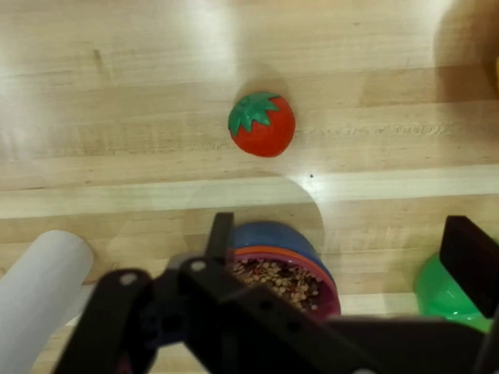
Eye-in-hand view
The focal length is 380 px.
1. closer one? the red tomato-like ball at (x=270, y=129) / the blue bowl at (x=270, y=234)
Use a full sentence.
In this photo, of the red tomato-like ball at (x=270, y=129) and the blue bowl at (x=270, y=234), the one closer to the camera is the red tomato-like ball.
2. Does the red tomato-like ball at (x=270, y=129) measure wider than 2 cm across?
yes
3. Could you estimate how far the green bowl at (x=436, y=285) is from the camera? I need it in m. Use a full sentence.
The range from the camera to the green bowl at (x=436, y=285) is 0.316 m.
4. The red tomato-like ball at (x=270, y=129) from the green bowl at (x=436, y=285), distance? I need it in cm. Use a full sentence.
The segment joining the red tomato-like ball at (x=270, y=129) and the green bowl at (x=436, y=285) has a length of 19.8 cm.
